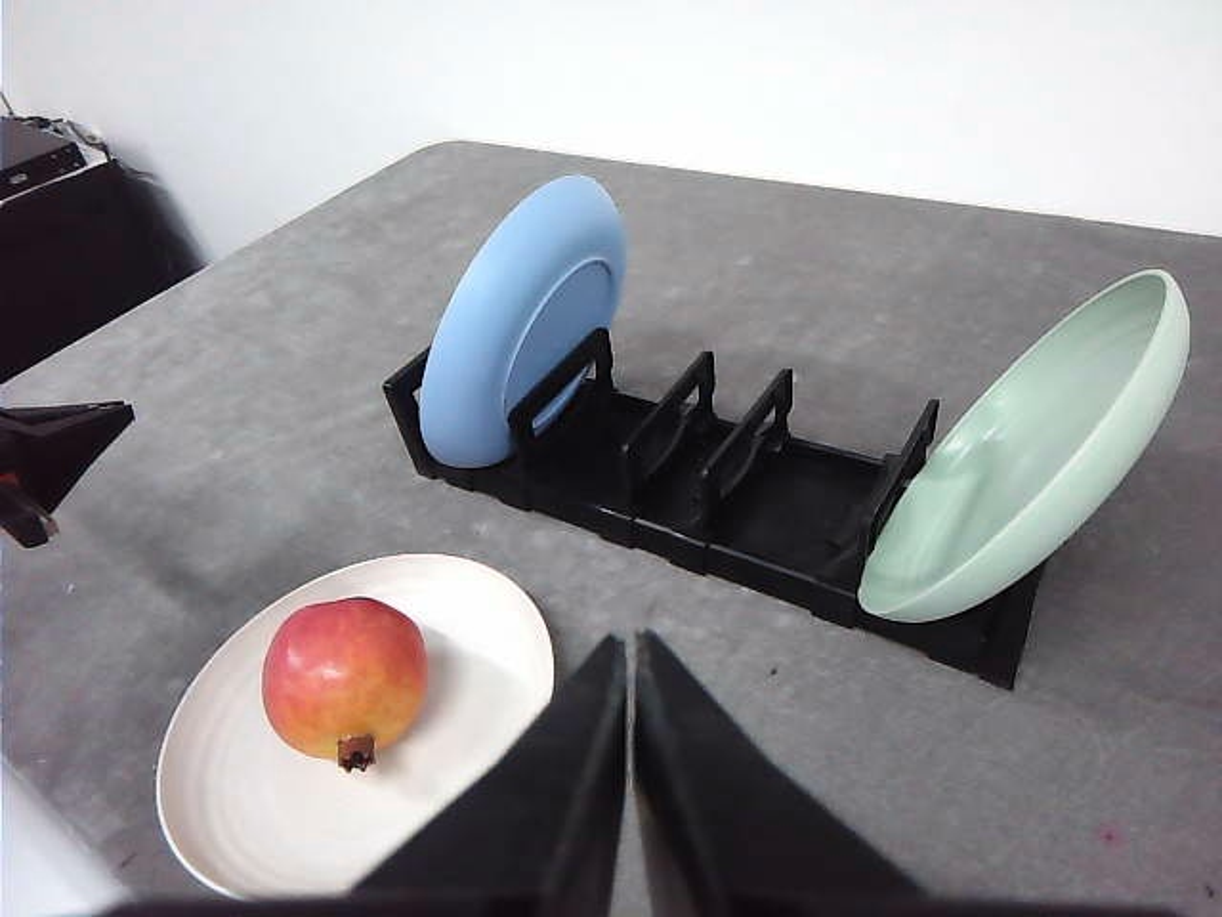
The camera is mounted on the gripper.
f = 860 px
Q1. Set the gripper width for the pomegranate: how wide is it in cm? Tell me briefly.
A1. It's about 7.8 centimetres across.

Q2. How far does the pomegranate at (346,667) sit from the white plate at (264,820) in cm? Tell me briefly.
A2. I get 8.6 centimetres.

